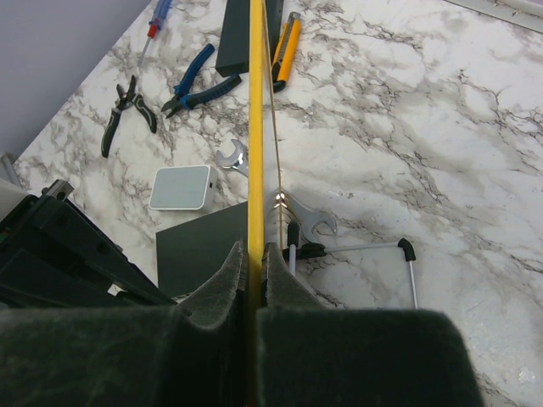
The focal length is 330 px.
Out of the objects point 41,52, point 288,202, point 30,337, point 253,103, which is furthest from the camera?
point 41,52

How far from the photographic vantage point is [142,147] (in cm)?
59.1

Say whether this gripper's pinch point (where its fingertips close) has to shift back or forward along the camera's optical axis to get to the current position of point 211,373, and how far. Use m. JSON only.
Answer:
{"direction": "back", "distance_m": 0.094}

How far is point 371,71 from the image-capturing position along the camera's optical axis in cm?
45.7

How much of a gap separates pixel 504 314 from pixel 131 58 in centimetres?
75.6

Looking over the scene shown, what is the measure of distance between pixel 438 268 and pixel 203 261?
284 millimetres

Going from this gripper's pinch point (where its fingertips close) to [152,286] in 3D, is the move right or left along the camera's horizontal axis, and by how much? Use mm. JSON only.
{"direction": "left", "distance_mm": 83}

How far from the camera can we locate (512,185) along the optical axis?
349 mm

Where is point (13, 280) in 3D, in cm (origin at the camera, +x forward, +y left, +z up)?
(18.5, 14.8, -4.2)

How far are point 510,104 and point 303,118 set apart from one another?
0.25 meters

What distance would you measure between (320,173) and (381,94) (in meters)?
0.13

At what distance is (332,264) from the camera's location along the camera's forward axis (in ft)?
1.30

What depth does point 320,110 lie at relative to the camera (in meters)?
0.47

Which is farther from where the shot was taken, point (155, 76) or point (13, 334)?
point (155, 76)

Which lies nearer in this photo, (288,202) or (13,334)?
(13,334)

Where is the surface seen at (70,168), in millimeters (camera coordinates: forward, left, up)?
(656, 405, 75)

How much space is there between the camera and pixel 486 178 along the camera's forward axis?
36.1cm

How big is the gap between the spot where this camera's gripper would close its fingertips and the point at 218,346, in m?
0.10

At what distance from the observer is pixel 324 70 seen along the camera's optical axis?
1.599 ft

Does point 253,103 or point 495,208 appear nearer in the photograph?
point 253,103

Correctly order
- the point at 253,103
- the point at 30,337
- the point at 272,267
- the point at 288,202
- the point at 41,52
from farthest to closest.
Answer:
1. the point at 41,52
2. the point at 288,202
3. the point at 253,103
4. the point at 272,267
5. the point at 30,337

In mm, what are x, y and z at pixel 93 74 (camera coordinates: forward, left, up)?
(725, 398, 291)

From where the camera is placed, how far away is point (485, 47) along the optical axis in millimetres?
405

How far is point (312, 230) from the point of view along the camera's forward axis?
0.42 meters

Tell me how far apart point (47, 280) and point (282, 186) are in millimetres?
306

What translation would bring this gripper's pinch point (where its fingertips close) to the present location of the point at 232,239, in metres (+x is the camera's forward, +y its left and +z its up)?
(0.285, 0.049, -0.024)

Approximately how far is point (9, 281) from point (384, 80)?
17.60 inches
